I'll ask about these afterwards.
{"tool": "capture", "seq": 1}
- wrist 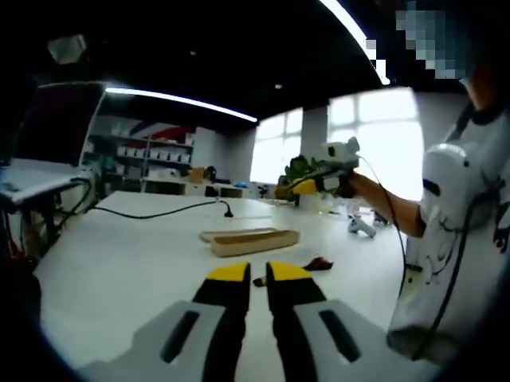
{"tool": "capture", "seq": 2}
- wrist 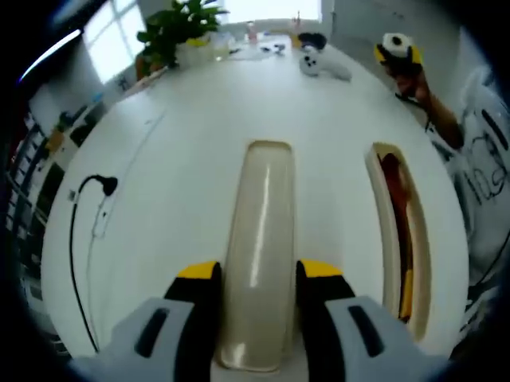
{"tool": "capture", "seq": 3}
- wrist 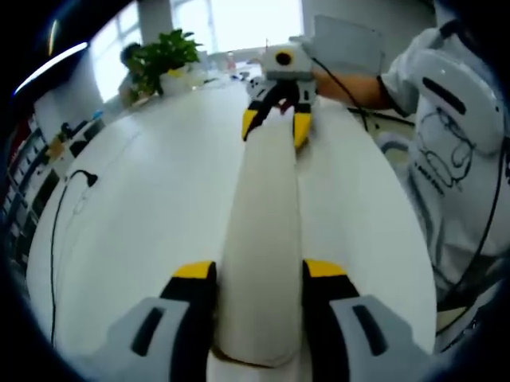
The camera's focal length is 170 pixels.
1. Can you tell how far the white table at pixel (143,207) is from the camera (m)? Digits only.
0.18
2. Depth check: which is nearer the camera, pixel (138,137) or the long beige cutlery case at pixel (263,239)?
long beige cutlery case at pixel (263,239)
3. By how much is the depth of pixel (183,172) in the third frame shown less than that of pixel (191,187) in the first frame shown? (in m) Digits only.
2.55
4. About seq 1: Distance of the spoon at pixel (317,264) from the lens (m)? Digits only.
0.27
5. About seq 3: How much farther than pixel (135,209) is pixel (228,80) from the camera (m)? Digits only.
0.48
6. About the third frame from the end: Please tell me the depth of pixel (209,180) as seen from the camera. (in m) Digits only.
3.31
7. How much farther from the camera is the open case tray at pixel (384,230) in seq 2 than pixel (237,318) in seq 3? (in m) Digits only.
0.05
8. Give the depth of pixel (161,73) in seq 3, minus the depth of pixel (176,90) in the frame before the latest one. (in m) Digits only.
0.19
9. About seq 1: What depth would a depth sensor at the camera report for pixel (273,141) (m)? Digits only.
4.00
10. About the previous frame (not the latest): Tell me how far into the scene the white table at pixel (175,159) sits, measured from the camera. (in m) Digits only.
0.22
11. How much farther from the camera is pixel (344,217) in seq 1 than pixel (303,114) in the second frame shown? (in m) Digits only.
0.68
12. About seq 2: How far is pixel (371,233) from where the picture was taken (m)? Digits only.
0.13
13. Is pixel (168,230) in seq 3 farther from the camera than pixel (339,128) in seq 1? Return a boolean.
false
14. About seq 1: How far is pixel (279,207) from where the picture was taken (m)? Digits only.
1.05
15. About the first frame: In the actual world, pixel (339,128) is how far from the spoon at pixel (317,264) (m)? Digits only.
2.92
